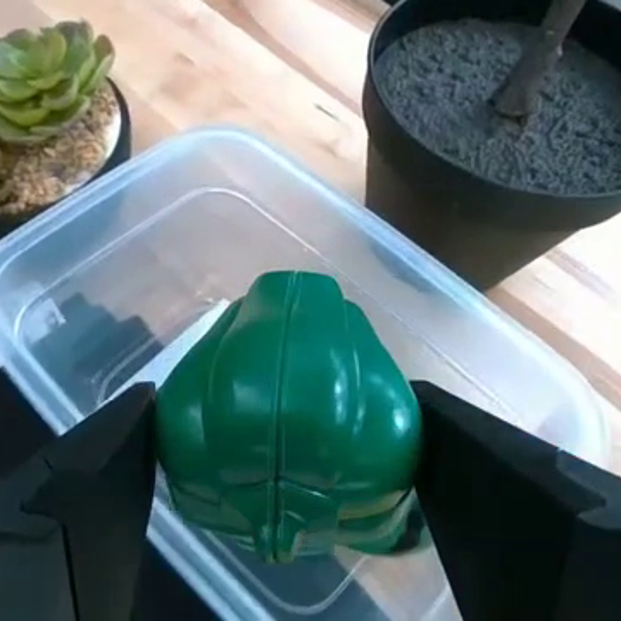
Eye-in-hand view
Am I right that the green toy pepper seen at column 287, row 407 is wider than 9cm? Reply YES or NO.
NO
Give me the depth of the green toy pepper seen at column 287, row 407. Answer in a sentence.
The depth is 8.3cm.
